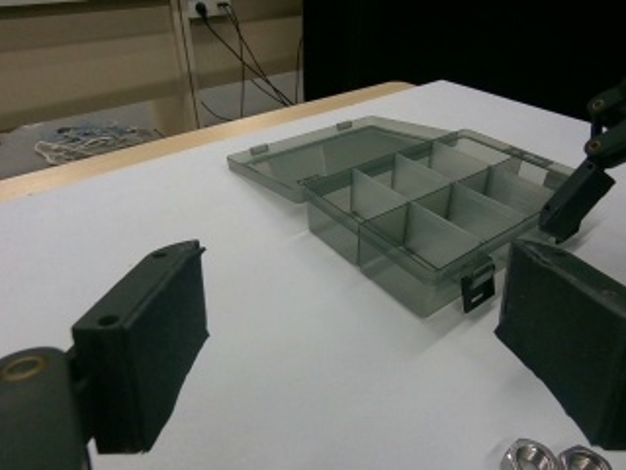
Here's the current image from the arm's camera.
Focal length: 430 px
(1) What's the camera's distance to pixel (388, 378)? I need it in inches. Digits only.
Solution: 9
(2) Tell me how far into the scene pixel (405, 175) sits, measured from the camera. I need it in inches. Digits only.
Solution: 14
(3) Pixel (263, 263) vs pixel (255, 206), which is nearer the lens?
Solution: pixel (263, 263)
